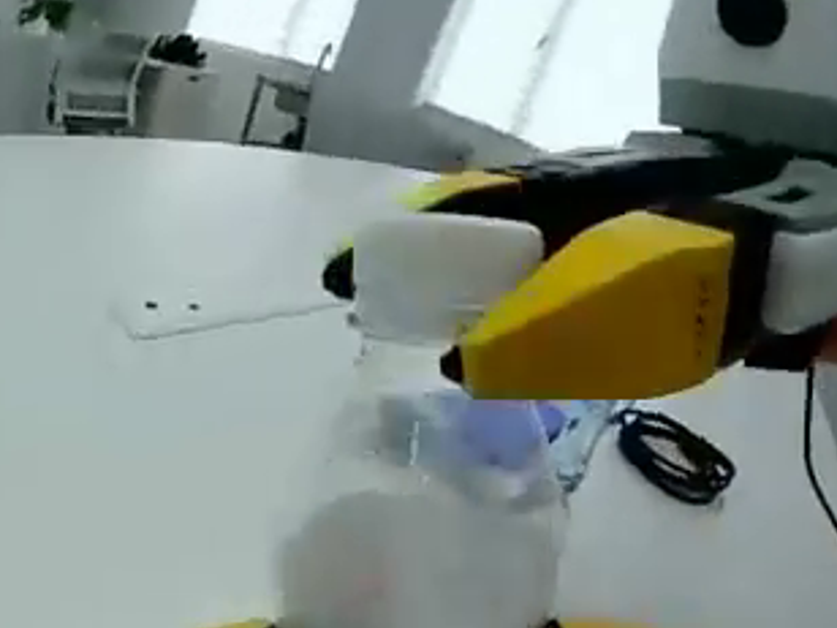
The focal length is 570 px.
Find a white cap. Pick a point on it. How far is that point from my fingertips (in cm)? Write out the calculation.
Where the fingertips would meet: pixel (401, 592), depth ≈ 12.4 cm
White cap: pixel (430, 270), depth ≈ 8.4 cm
Ahead = object depth − fingertip depth = 8.4 − 12.4 = -4.0 cm
Right of the fingertips ≈ 0.5 cm
Down from the fingertips ≈ -6.6 cm
Distance = √(ahead² + right² + down²) = √((-4.0)² + 0.5² + (-6.6)²) = 7.7 cm
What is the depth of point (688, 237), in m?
0.084
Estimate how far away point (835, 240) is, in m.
0.090
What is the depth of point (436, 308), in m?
0.085
